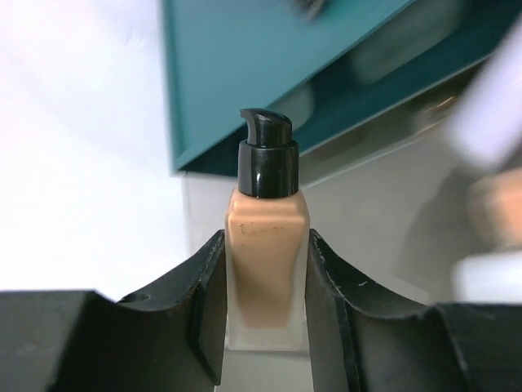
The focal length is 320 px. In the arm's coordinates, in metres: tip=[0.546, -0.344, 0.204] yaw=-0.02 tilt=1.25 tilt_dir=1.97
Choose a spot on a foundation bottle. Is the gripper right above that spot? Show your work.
Foundation bottle: at (268, 270)
Going straight down, the gripper lands at: (435, 243)
Gap right in the image ≈ 0.017 m, ignoring height (the point only appears left of the landing spot because of the viewpoint)
Gap up in the image ≈ -0.014 m
Image right, in the arm's axes = (cos(yaw), sin(yaw)) = (cos(-0.02), sin(-0.02)) = (1.000, -0.020)
Image up, in the arm's axes = (-sin(yaw), cos(yaw)) = (0.020, 1.000)
Move = gap right * image right + gap up * image up = 0.017 * (1.000, -0.020) + (-0.014) * (0.020, 1.000) = (0.017, -0.014) m
Target = tip + move = (0.546, -0.344) + (0.017, -0.014) = (0.563, -0.358) m
Length of the move = sqrt(0.017^2 + (-0.014)^2) = 0.022 m
Lined up (within 0.02 m)? 0.022 >= 0.02, so no
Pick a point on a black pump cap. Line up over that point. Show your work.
Black pump cap: at (267, 156)
Going straight down, the gripper lands at: (435, 243)
Gap right in the image ≈ 0.031 m, ignoring height (the point only appears left of the landing spot because of the viewpoint)
Gap up in the image ≈ 0.027 m
Image right, in the arm's axes = (cos(yaw), sin(yaw)) = (cos(-0.02), sin(-0.02)) = (1.000, -0.020)
Image up, in the arm's axes = (-sin(yaw), cos(yaw)) = (0.020, 1.000)
Move = gap right * image right + gap up * image up = 0.031 * (1.000, -0.020) + 0.027 * (0.020, 1.000) = (0.032, 0.026) m
Target = tip + move = (0.546, -0.344) + (0.032, 0.026) = (0.578, -0.318) m
Length of the move = sqrt(0.032^2 + 0.026^2) = 0.041 m
Lined up before moving (within 0.02 m)? 0.041 >= 0.02, so no
